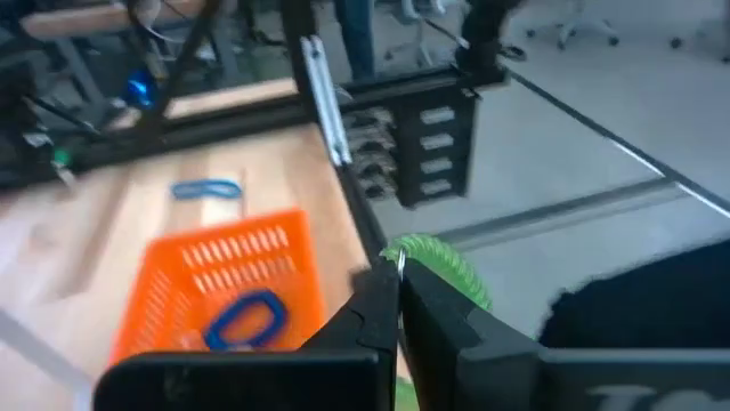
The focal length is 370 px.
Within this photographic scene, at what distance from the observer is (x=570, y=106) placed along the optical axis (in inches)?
87.95

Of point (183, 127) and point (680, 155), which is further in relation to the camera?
point (680, 155)

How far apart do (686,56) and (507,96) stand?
142.8cm

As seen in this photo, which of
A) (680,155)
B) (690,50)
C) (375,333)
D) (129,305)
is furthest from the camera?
(690,50)

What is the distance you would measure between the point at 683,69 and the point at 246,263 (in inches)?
129.31

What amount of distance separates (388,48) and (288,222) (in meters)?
2.932

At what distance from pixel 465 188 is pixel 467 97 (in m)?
0.159

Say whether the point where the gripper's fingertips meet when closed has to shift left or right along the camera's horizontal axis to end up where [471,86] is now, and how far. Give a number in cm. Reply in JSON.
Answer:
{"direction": "right", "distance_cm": 13.6}

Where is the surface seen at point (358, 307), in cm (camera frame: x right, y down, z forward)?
(-0.2, 2.0, 7.3)

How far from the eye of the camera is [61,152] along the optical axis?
1.449 feet

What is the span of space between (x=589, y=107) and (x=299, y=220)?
245.8 cm

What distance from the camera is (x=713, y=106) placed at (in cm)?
207.5

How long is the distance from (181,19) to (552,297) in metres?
1.710

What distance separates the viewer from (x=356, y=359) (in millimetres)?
35

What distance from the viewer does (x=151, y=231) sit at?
1.175 ft

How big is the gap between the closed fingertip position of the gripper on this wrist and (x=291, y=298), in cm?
18.4

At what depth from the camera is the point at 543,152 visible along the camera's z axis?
1897 millimetres

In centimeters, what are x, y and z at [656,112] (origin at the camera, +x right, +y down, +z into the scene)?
(165.7, -55.4, 209.2)

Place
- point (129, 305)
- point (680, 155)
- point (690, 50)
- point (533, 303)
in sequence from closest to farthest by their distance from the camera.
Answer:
1. point (129, 305)
2. point (533, 303)
3. point (680, 155)
4. point (690, 50)

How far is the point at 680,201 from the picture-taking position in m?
1.534

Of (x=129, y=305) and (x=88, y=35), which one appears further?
(x=88, y=35)

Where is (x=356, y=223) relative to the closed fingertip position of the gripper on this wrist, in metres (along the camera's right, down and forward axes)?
(-0.020, -0.006, 0.230)

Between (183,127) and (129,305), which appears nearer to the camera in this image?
(129,305)

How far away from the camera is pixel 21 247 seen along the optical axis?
14.09 inches

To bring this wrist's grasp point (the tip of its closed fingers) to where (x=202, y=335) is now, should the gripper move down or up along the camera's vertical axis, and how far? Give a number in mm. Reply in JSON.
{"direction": "down", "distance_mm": 68}

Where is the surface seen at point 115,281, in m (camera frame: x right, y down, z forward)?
(-0.213, 0.061, 0.310)

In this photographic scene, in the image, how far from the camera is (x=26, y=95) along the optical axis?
42.1cm
